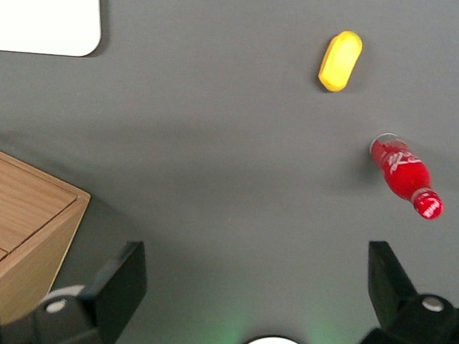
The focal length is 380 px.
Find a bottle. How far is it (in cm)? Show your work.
Position in the image: (407, 177)
Opposite edges: (391, 190), (423, 164)
Size in pixels = √((423 − 391)² + (190 − 164)²) = 41 px
Real size ≈ 4.8 cm
Distance = focal length × real size ÷ size in pixels = 380 × 4.8 ÷ 41 = 44.5 cm
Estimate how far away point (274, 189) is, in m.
0.590
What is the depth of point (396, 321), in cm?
8.9
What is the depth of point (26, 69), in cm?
54.3
